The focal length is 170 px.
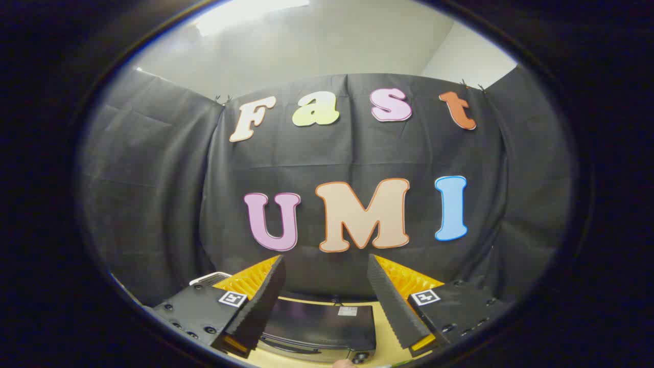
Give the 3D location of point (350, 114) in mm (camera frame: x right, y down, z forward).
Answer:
(88, -395, 684)

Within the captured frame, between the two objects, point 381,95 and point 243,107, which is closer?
point 381,95

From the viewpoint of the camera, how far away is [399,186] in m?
0.615

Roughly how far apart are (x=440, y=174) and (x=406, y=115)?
0.338 m

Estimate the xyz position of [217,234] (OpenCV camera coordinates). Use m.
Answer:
(-0.633, 0.279, 0.751)

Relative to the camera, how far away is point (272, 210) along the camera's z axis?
0.714 meters

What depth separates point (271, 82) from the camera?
0.795m

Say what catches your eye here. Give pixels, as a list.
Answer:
- knob (361,356)
- light-coloured bench (386,347)
- toaster oven (319,327)

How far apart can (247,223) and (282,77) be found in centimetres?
100.0

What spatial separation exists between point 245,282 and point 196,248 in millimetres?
966

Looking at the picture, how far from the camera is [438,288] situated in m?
0.065

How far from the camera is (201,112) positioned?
715mm

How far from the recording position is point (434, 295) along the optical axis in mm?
59

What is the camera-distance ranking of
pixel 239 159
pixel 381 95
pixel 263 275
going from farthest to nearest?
pixel 239 159 > pixel 381 95 > pixel 263 275

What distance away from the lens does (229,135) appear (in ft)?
2.656

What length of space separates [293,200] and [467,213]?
2.544 feet

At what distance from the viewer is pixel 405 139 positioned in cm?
63.2

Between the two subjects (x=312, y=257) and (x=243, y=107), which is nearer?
(x=312, y=257)
